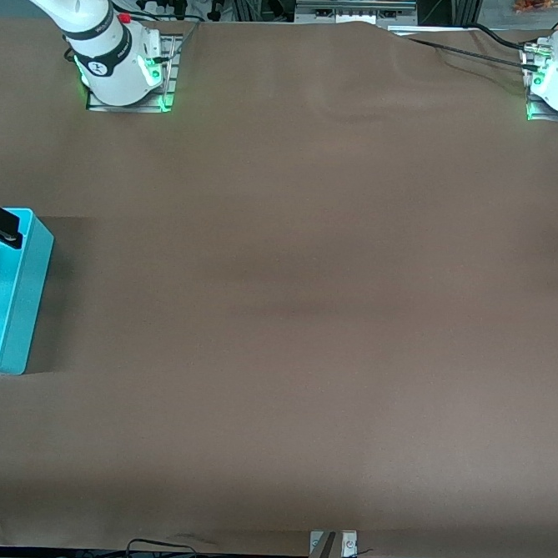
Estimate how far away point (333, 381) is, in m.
1.05
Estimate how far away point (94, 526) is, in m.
0.97
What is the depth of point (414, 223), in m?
1.16
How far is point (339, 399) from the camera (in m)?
1.04
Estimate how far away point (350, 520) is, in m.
0.97
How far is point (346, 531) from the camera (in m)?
0.96
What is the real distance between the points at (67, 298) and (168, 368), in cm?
26.3
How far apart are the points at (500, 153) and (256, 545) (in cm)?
94.5
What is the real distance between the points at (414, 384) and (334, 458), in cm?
20.6
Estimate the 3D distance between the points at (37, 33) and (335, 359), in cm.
108.3
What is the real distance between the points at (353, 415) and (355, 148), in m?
0.59
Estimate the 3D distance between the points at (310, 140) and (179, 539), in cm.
84.6
